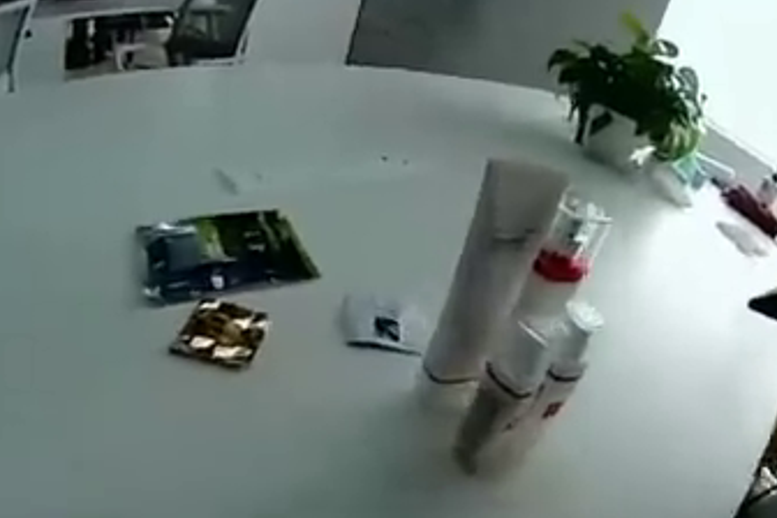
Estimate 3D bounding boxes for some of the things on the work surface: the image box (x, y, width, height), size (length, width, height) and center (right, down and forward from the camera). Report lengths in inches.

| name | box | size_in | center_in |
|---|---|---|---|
| small white bottle | [453, 321, 100, 153] | [1.7, 0.6, 4.5] | [2.7, 3.5, 10.6] |

